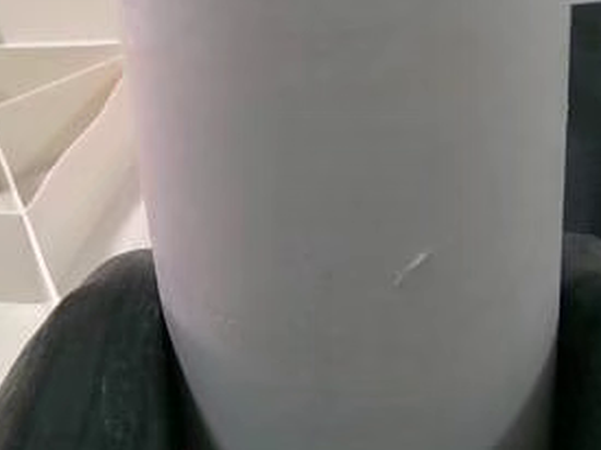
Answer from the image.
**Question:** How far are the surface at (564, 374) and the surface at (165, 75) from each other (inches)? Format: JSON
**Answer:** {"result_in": 1.6}

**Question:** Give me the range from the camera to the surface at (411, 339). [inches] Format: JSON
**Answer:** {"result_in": 2.6}

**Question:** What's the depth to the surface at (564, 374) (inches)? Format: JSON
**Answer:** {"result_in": 3.0}

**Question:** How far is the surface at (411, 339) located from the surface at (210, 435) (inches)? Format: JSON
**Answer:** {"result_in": 0.8}

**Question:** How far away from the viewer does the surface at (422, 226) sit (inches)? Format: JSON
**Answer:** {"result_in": 2.5}

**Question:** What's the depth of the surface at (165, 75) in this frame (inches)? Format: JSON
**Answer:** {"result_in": 2.5}

